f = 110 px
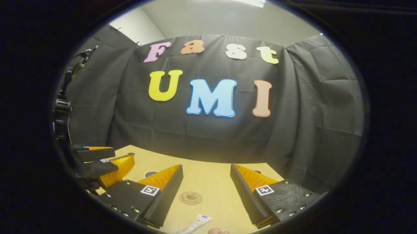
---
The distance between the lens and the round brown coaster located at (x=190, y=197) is 11.2 inches.
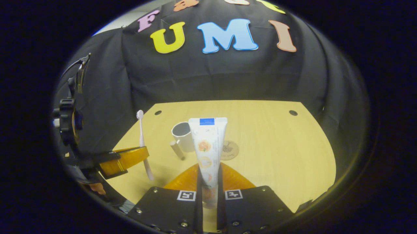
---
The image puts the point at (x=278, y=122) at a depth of 16.0 inches.
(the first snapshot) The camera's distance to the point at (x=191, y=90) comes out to 29.2 inches.
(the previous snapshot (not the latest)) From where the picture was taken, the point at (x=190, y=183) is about 15.3 inches away.
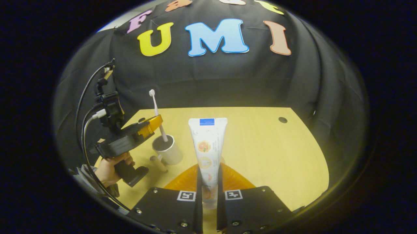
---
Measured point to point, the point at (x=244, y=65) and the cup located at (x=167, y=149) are 22.1 inches apart.
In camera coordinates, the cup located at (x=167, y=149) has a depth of 10.0 inches.
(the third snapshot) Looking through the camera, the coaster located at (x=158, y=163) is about 9.9 inches away.
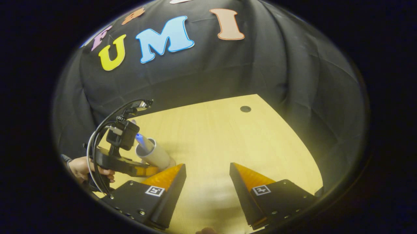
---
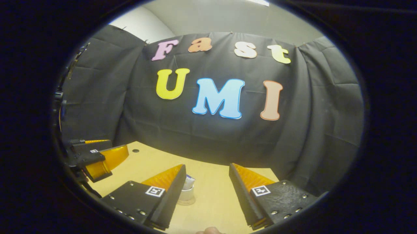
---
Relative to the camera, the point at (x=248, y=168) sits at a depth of 24.8 inches.
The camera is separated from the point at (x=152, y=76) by 30.4 inches.
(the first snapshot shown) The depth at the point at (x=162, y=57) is 29.6 inches.
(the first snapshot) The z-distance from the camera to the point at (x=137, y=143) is 30.5 inches.
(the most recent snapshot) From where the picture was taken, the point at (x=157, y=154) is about 24.5 inches away.
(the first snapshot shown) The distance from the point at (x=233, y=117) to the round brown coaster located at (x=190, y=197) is 22.7 inches.
